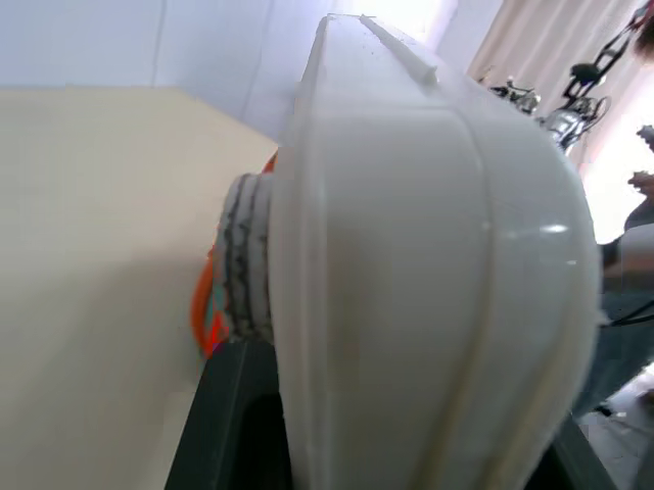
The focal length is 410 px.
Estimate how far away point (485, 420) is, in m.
0.063
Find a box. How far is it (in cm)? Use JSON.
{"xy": [430, 264], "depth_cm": 6.2}
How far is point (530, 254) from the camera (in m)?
0.062
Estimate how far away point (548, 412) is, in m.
0.062
